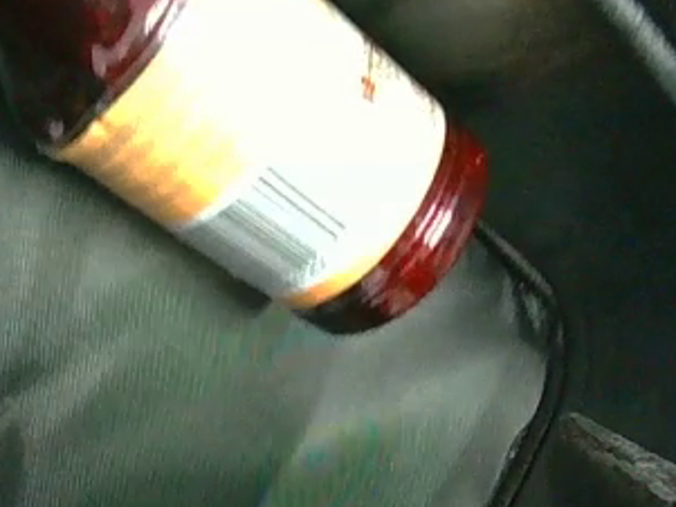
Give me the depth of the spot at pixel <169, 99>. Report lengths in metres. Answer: 0.118 m
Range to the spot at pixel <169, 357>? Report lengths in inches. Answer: 6.6 in
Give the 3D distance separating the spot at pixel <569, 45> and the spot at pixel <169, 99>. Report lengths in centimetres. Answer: 5.5 cm
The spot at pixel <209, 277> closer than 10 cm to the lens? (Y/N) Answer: N
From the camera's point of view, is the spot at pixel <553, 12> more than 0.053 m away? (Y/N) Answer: Y
